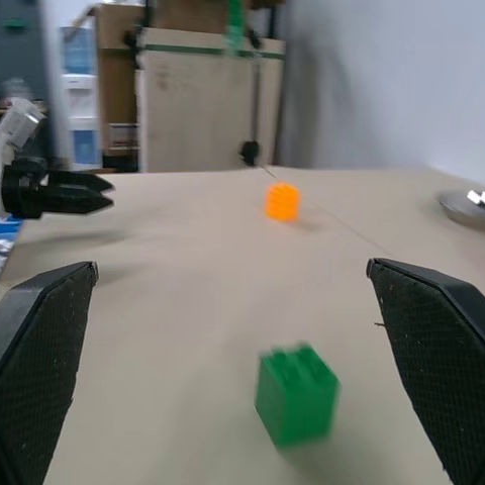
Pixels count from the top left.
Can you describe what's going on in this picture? A gripper with two dark, textured fingers is facing a pale tabletop with a couple of small, brightly coloured blocks on it. Another robot's dark gripper reaches in from the left, and a metallic dish is partly visible on the right. Behind the table are a light wall, a large pale panel and some brown boxes.
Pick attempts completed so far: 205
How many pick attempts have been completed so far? So far, 205 pick attempts have been completed.
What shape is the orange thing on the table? Roughly a cube
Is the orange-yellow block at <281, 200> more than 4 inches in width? Nope
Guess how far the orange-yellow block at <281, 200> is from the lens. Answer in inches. 20.8 inches
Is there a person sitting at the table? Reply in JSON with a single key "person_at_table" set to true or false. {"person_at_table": false}
